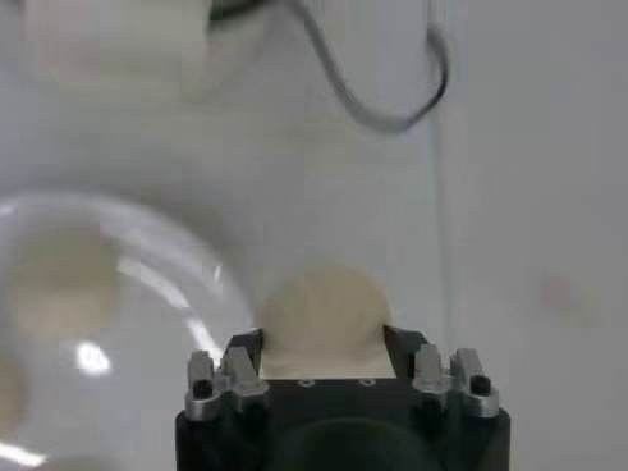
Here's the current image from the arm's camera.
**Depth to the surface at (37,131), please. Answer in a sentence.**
Measured from the camera, the surface at (37,131) is 34.7 cm away.

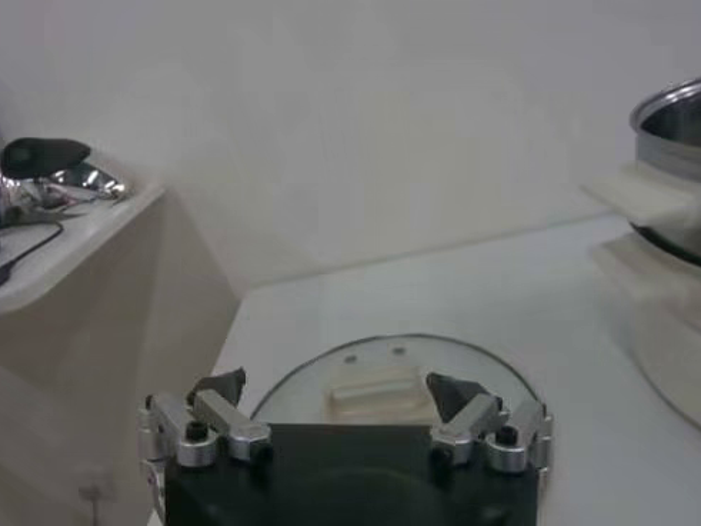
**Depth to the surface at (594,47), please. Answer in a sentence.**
Measured from the camera, the surface at (594,47) is 59.6 cm away.

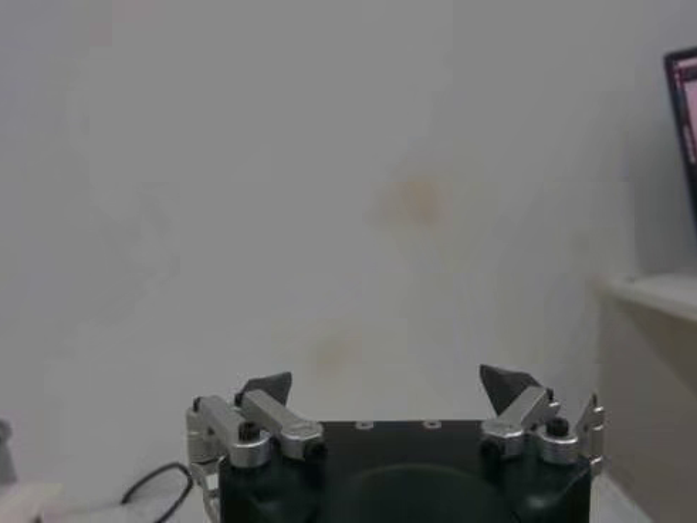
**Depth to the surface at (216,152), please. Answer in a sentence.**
Measured from the camera, the surface at (216,152) is 59.3 cm away.

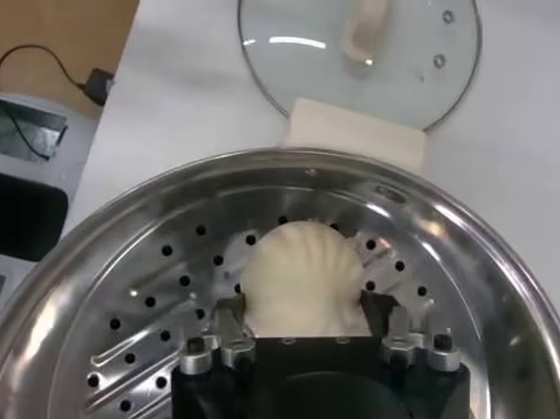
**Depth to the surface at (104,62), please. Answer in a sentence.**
Measured from the camera, the surface at (104,62) is 115.8 cm away.

